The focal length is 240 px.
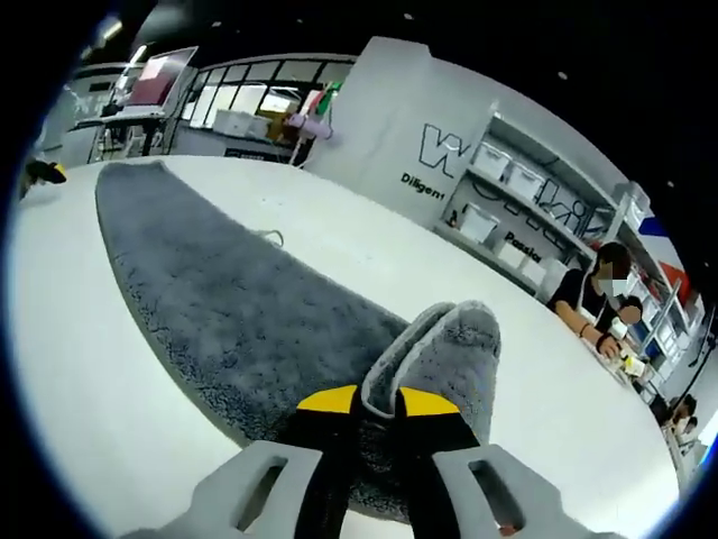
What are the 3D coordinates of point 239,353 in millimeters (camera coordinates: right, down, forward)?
(-78, 43, 119)

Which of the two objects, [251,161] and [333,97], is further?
[333,97]

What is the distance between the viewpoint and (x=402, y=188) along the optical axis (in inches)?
96.44

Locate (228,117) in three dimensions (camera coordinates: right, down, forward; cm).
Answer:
(-136.9, -154.3, 153.7)

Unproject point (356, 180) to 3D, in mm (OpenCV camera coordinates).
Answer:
(-185, -1120, 2502)

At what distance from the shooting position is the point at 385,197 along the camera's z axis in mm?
2521

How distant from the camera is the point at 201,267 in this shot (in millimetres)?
158

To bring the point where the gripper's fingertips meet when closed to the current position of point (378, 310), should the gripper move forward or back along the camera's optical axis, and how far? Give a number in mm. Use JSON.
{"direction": "forward", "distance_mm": 95}

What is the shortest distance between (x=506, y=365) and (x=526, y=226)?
2472 mm

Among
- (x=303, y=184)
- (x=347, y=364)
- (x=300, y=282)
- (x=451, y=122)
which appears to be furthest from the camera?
(x=451, y=122)

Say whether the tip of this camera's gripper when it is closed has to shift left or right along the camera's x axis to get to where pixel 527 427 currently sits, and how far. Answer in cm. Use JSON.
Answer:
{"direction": "right", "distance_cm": 14.4}

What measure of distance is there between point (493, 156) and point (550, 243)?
1.245 m

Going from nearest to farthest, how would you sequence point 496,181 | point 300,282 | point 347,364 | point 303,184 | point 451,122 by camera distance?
1. point 347,364
2. point 300,282
3. point 303,184
4. point 496,181
5. point 451,122

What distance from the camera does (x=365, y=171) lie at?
2.450 m

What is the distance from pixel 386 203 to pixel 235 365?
2.599 m

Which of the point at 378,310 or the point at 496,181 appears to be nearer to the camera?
the point at 378,310

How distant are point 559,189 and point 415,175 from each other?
1.654 meters

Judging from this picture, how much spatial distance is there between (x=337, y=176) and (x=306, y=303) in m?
2.638

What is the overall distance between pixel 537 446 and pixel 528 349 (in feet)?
0.712

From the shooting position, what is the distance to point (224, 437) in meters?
0.081

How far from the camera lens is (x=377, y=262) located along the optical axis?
1.189ft

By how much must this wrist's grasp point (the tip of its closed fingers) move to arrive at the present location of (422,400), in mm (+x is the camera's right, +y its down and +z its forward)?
(10, -4, -37)

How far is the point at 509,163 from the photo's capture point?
1571mm

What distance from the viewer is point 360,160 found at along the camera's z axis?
2.407 metres

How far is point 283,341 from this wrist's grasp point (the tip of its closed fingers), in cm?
7.2

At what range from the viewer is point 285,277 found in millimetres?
204

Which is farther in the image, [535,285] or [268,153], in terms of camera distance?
[268,153]
